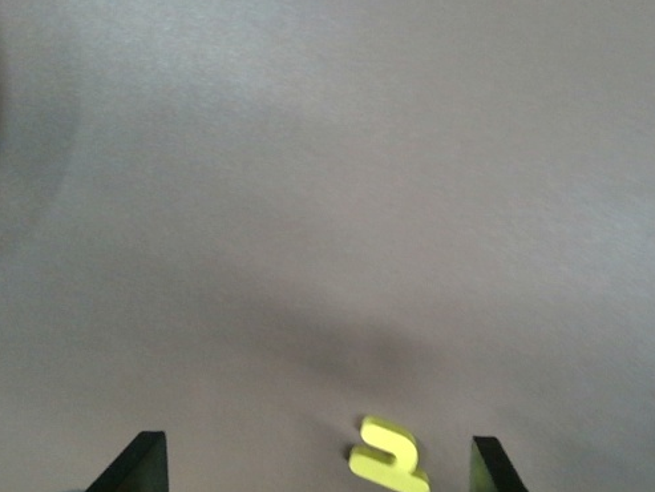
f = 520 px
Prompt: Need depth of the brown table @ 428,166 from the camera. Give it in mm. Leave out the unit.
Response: 197

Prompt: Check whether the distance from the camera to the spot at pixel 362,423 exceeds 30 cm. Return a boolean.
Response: False

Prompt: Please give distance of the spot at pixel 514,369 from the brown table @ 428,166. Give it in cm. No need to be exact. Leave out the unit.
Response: 9

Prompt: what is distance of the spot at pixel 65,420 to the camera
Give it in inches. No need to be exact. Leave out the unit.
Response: 9

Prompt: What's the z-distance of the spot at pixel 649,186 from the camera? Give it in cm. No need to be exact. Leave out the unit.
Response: 18

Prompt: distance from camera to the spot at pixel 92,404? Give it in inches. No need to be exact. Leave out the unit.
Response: 9

